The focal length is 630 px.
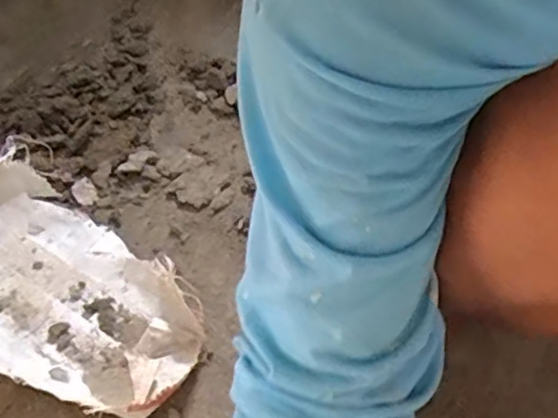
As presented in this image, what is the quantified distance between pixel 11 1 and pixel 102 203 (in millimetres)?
543

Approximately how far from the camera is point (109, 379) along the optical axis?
636mm

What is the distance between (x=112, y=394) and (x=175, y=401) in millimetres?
63

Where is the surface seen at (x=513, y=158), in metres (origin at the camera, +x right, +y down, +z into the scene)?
(0.094, -0.020, 0.253)

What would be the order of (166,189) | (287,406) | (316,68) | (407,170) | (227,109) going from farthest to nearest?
(227,109) → (166,189) → (287,406) → (407,170) → (316,68)

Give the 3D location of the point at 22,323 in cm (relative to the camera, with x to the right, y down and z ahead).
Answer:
(-27.3, 12.2, 66.7)

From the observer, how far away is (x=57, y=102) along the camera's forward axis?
2.703ft

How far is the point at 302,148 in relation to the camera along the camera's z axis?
273 millimetres

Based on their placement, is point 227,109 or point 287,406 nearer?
point 287,406

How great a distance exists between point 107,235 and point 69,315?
0.108 m

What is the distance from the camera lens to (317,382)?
1.095 feet

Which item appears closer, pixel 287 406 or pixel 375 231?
pixel 375 231

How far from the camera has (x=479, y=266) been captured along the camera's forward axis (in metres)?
0.291

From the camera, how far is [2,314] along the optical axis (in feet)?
2.203

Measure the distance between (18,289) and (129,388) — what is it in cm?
17.5

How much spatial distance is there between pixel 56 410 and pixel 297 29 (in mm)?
522

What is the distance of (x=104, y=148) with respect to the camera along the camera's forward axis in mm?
815

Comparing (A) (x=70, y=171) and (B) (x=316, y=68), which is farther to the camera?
(A) (x=70, y=171)

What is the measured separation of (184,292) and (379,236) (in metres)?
0.391

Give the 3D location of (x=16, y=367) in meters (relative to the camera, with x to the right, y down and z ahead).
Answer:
(-0.265, 0.159, 0.633)

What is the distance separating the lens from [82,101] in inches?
33.13

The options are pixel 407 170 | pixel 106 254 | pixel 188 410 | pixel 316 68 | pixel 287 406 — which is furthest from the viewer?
pixel 106 254

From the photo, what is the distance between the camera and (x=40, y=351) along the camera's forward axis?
64.9 cm
